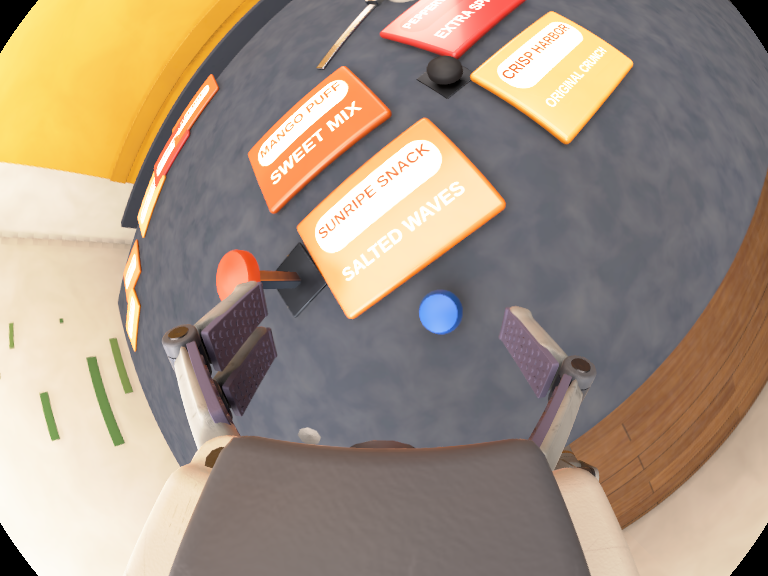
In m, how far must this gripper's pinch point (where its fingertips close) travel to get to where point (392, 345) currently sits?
0.169

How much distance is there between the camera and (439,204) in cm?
25.8

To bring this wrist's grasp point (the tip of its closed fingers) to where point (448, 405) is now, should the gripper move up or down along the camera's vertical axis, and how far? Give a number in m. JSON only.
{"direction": "down", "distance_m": 0.111}

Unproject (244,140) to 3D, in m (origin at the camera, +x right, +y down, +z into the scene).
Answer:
(-0.247, -0.262, 0.388)

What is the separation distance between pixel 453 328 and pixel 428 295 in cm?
4.0

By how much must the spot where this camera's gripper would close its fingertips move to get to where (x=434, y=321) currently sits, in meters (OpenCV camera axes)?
(0.046, 0.013, 0.115)

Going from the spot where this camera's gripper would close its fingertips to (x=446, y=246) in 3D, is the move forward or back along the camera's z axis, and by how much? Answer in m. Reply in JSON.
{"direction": "forward", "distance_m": 0.126}

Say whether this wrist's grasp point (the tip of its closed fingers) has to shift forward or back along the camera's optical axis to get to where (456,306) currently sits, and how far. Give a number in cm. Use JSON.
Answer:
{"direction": "forward", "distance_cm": 11.0}

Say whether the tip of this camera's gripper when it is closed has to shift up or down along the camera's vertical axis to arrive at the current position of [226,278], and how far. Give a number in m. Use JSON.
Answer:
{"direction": "up", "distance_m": 0.027}

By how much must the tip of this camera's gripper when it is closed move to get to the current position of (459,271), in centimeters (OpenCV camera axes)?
(7.5, -3.4, 13.5)

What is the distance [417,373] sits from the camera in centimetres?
28.4

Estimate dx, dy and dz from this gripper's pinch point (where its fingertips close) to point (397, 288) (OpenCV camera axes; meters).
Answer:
(0.014, -0.017, 0.159)

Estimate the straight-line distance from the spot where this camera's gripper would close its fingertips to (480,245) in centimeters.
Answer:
16.9

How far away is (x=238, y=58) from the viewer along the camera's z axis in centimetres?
42.4

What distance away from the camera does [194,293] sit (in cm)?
44.1

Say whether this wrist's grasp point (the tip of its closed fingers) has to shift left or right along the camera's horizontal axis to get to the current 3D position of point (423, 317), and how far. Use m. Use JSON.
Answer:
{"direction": "right", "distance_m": 0.036}

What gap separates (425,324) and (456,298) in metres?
0.038

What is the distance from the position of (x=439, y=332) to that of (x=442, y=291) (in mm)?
39

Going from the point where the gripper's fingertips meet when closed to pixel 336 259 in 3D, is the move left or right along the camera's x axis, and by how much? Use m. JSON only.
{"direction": "left", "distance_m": 0.054}

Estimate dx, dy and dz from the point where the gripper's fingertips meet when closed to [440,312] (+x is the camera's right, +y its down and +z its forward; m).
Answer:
(0.051, 0.005, 0.111)
